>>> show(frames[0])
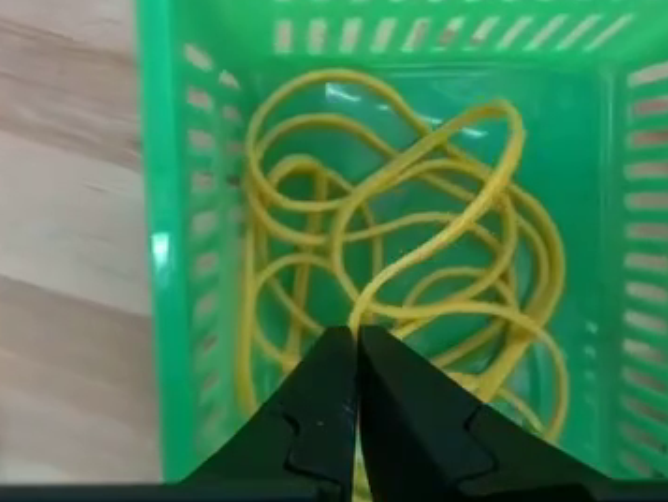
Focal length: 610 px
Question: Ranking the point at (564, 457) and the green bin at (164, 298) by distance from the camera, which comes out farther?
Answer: the green bin at (164, 298)

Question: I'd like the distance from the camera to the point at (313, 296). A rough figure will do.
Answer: about 14 centimetres

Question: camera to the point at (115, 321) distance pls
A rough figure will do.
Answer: about 15 centimetres

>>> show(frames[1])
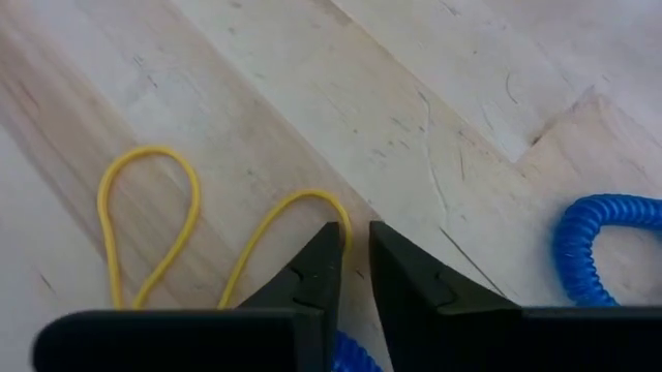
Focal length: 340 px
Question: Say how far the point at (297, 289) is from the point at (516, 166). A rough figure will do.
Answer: about 9 centimetres

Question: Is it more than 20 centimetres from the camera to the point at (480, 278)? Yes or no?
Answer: no

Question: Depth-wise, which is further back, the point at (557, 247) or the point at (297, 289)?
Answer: the point at (557, 247)

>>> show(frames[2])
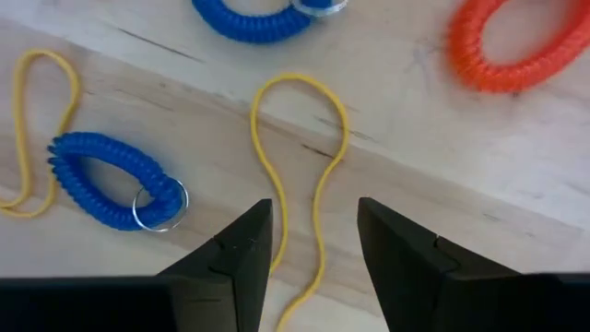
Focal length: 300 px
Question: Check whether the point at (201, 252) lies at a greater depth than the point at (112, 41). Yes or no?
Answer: no

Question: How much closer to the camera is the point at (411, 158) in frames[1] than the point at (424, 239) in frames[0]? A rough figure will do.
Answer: 3 centimetres

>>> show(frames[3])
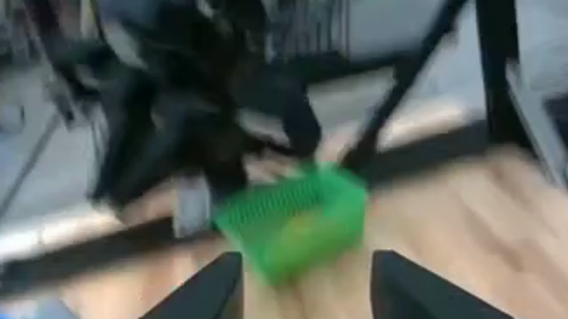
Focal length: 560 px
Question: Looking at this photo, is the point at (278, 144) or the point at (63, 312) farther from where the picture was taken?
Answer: the point at (63, 312)

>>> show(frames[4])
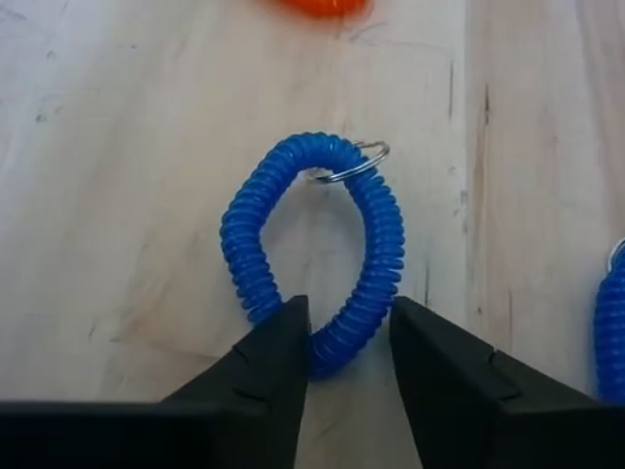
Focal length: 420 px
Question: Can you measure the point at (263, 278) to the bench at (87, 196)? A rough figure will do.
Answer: about 5 centimetres

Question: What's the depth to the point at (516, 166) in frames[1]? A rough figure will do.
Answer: about 11 centimetres

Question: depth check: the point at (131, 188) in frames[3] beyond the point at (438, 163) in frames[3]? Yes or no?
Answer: no

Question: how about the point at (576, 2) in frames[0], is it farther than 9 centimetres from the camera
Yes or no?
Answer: yes

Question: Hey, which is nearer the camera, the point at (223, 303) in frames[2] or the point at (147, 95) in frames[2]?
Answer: the point at (223, 303) in frames[2]

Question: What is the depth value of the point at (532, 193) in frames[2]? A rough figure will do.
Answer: about 12 centimetres

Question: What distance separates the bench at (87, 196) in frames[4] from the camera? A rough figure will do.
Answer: about 11 centimetres

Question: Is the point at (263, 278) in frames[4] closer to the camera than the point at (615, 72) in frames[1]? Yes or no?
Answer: yes

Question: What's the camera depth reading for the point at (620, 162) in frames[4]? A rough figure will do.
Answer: about 12 centimetres

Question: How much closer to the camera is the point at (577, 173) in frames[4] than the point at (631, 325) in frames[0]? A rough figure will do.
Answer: 3 centimetres

